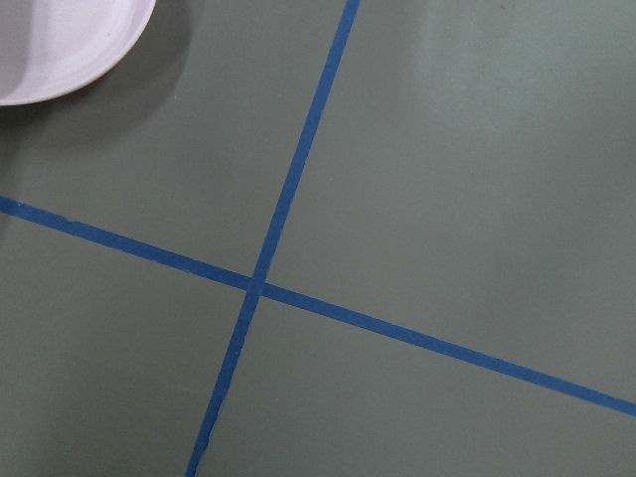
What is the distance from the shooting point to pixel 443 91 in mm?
368

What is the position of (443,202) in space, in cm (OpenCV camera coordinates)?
(9.9, -3.0, 36.2)

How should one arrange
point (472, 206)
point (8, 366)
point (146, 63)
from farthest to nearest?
1. point (472, 206)
2. point (146, 63)
3. point (8, 366)

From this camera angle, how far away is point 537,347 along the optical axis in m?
0.37

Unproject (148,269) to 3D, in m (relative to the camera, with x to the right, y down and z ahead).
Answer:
(-0.117, 0.020, 0.320)

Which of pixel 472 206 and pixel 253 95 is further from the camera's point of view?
pixel 472 206

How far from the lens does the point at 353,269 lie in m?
0.34

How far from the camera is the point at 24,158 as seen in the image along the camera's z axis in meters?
0.31

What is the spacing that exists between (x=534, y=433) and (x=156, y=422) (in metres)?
0.29

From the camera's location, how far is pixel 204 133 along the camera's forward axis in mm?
333

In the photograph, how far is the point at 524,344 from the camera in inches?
14.41

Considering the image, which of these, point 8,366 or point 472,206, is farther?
point 472,206

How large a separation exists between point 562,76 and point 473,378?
26.2 cm

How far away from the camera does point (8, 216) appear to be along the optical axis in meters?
0.31

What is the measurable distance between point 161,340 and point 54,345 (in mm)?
69

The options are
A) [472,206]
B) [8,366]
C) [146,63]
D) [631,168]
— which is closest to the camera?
[8,366]

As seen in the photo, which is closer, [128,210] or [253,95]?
[128,210]

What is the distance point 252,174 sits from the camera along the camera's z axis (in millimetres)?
337

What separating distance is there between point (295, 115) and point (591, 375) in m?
0.32

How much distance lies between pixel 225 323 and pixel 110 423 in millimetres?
99

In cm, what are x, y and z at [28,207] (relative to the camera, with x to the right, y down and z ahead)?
(-19.4, -2.2, 30.8)

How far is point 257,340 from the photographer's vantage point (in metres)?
0.33

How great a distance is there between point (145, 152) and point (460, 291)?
25.6 centimetres
